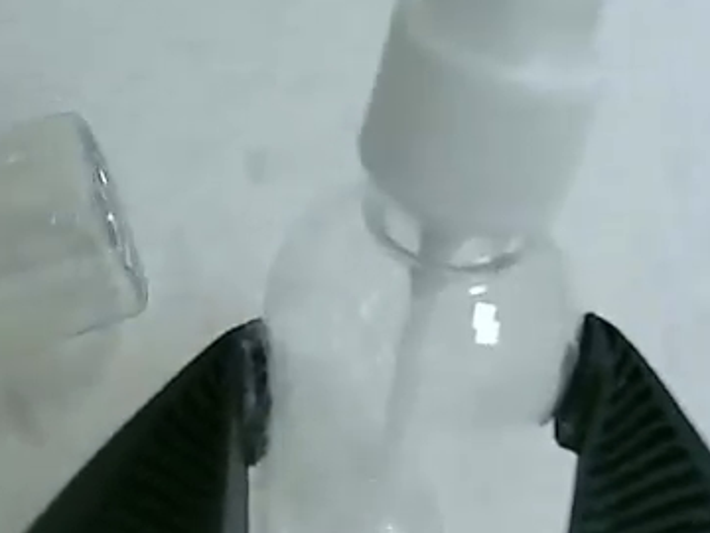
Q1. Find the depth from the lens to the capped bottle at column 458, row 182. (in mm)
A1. It's 100 mm away.

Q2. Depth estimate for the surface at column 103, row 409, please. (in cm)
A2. Close to 20.0 cm.

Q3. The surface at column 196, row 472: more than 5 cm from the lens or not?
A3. Yep

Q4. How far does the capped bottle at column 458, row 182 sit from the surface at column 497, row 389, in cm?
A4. My estimate is 4.0 cm.

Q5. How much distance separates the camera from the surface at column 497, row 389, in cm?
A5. 12.7 cm from the camera.

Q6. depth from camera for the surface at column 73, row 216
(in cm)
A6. Maybe 22.1 cm.

